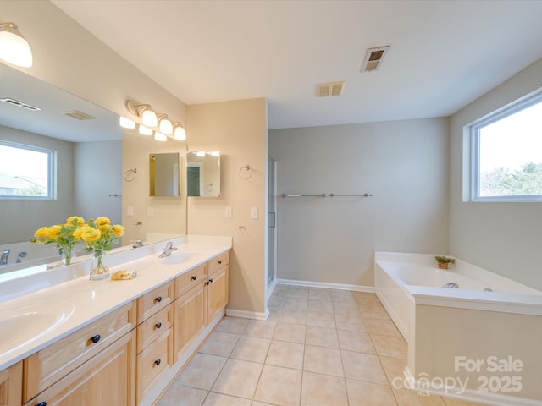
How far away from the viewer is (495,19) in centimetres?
130

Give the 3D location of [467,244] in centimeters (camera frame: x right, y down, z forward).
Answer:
(237, 50, 248)

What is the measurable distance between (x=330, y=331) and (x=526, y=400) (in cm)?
131

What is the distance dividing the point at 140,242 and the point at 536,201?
3.42 m

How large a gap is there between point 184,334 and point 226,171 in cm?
160

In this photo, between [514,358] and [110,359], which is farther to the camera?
[514,358]

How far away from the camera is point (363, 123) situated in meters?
3.04

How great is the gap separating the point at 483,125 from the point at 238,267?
10.8 ft

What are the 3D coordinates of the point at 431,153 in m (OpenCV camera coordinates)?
(2.22, -0.69, 2.84)

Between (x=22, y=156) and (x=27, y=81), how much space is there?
16.6 inches

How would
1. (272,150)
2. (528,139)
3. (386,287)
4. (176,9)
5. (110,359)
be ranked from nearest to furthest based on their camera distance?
(110,359) < (176,9) < (528,139) < (386,287) < (272,150)

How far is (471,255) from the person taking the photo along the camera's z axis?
2414 mm

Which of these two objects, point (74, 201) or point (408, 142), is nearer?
point (74, 201)

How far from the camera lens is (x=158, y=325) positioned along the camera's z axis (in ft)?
4.29

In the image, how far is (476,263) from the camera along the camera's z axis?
233 centimetres

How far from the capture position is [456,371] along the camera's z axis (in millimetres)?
1445

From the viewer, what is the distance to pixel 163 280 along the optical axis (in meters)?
1.33

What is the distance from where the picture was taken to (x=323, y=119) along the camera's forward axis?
9.62ft

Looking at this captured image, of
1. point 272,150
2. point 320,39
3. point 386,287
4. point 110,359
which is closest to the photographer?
point 110,359

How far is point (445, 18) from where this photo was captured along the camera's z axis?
130 centimetres

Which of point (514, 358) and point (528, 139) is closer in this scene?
point (514, 358)

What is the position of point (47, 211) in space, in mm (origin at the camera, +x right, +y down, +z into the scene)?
(-1390, 50, 1272)

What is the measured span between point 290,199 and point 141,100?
2.24m
